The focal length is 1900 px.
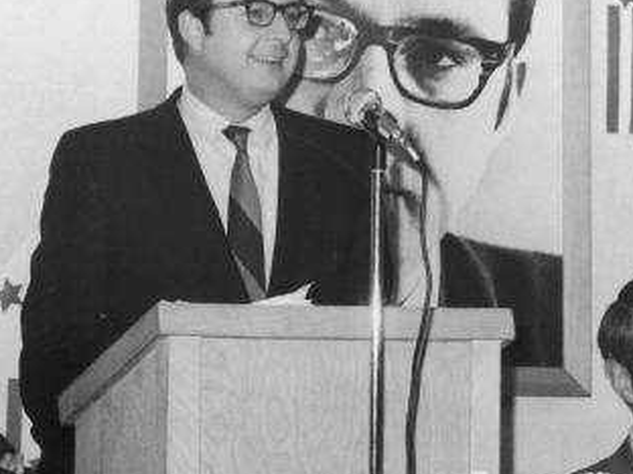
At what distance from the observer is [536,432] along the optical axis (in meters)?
4.83

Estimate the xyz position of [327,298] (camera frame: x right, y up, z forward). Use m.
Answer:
(0.03, -0.15, 4.73)

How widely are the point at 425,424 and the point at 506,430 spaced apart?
2051 millimetres

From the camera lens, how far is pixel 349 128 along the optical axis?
4.79m

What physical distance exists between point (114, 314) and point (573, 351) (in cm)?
118

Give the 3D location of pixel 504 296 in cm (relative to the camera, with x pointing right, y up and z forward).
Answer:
(48, -15, 483)

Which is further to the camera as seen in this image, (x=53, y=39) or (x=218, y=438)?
(x=53, y=39)

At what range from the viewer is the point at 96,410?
3.72 m

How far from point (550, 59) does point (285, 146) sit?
2.48 feet

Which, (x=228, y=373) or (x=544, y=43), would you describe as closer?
(x=228, y=373)

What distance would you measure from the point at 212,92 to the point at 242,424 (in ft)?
7.01

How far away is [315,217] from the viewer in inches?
187

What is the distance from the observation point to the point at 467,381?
9.13ft

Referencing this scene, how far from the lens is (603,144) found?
197 inches

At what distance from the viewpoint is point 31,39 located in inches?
180

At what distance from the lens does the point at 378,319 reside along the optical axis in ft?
8.79

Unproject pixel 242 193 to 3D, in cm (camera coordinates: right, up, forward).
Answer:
(-18, 11, 470)

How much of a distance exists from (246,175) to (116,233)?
365 millimetres

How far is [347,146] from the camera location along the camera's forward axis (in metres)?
4.79

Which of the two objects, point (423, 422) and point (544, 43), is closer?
point (423, 422)

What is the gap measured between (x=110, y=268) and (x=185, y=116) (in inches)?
16.5
